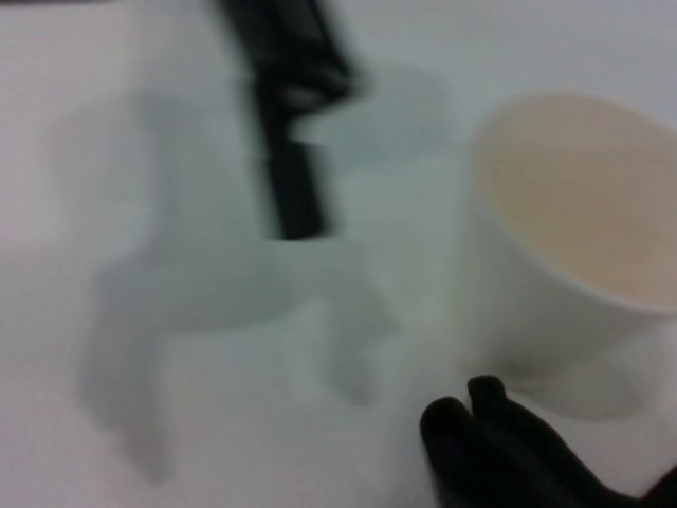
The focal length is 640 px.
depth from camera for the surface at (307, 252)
Approximately 251mm.
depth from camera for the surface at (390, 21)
Approximately 326mm.
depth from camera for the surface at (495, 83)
Approximately 320mm.
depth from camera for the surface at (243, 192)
Approximately 259mm.
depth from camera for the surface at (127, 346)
Approximately 219mm.
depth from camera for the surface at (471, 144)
Approximately 296mm.
